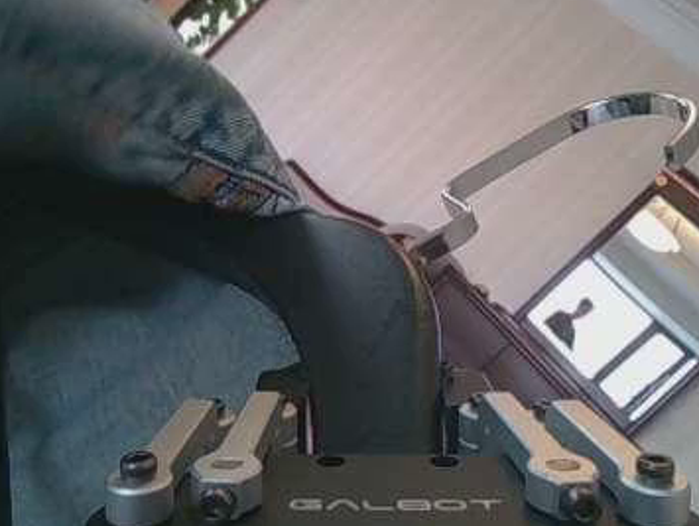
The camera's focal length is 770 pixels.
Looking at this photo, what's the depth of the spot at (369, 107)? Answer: roughly 406.6 cm
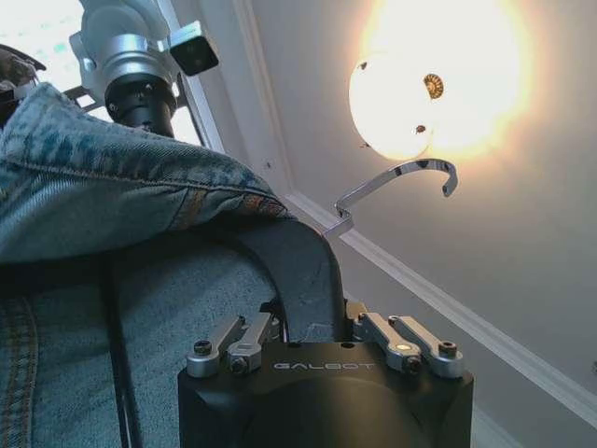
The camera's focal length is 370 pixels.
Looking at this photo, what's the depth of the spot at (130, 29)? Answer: roughly 38.3 cm
